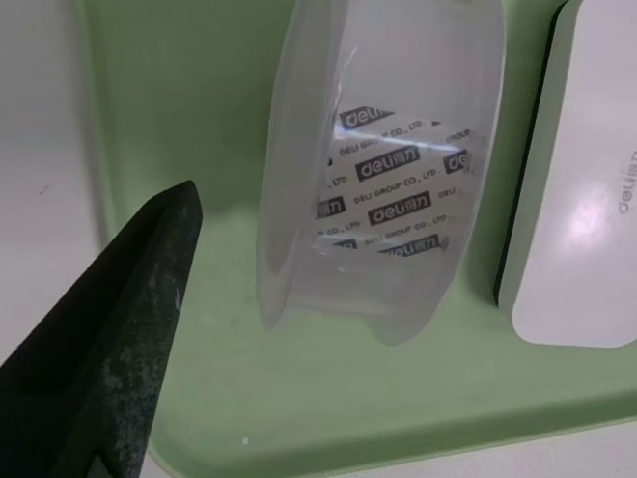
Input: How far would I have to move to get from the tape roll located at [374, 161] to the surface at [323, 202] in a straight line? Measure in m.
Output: 0.013 m
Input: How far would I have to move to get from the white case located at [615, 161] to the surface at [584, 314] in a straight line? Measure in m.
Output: 0.058 m
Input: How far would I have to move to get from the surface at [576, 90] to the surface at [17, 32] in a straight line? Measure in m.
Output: 0.180 m
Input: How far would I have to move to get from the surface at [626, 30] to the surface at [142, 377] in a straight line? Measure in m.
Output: 0.189 m
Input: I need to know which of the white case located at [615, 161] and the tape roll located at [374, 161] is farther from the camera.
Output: the white case
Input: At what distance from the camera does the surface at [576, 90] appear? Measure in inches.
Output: 7.8 in
